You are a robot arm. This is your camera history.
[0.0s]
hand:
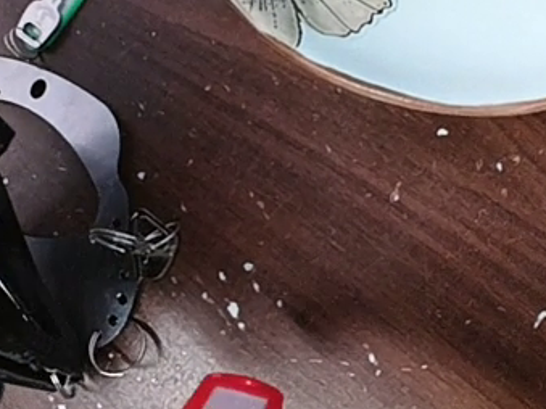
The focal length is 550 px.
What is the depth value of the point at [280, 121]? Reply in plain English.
About 18.7 cm.

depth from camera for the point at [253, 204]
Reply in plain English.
The camera is 18.6 cm from the point at [253, 204].

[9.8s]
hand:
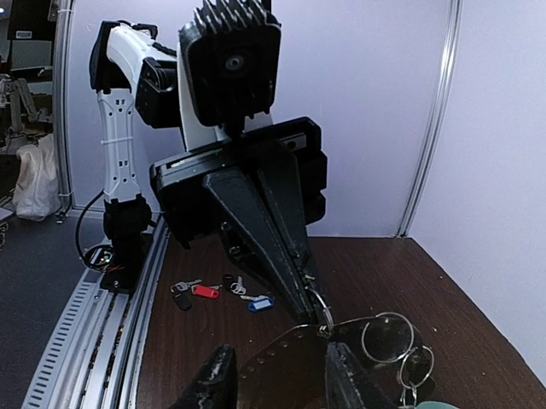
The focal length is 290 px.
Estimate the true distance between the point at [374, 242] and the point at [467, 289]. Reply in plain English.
About 29.3 cm.

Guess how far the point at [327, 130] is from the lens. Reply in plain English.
Looks like 71.5 cm.

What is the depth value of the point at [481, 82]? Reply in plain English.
It's roughly 56.8 cm from the lens.

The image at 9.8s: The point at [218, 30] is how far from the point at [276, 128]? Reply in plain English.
Best guess: 8.6 cm.

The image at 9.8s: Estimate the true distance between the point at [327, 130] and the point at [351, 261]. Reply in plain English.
~33.2 cm

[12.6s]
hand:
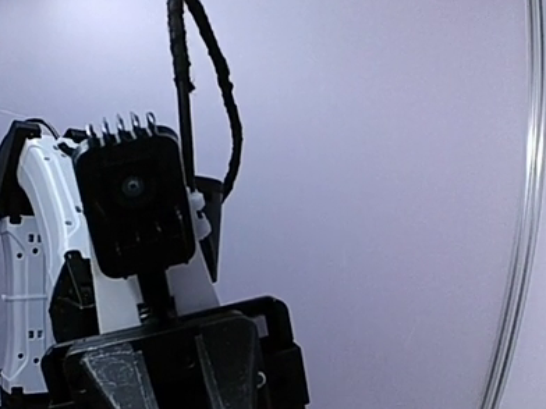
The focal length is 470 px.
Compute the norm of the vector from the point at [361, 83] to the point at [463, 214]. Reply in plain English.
Somewhere around 28.3 cm.

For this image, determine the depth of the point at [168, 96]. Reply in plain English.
Somewhere near 68.3 cm.

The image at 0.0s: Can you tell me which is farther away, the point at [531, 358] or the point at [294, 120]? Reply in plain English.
Looks like the point at [294, 120].

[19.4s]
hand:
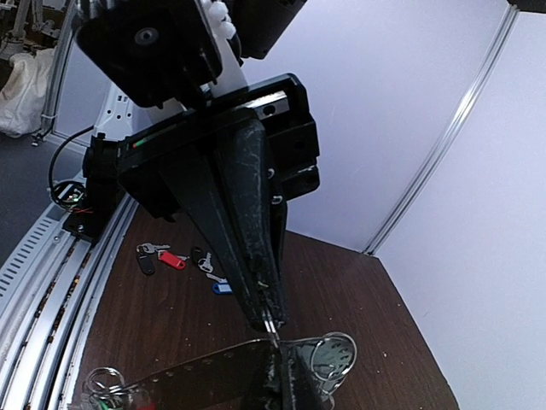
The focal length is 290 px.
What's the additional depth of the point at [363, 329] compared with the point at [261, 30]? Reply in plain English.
Around 39.2 cm deeper.

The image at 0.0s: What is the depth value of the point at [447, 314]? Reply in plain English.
About 16.3 cm from the camera.

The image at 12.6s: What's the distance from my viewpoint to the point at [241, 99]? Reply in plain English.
I'd estimate 70.7 cm.

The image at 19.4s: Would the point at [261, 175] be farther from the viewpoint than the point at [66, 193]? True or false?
False

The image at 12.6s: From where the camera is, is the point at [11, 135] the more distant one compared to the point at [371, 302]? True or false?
False

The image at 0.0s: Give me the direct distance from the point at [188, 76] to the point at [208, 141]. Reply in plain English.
They're about 2.7 cm apart.

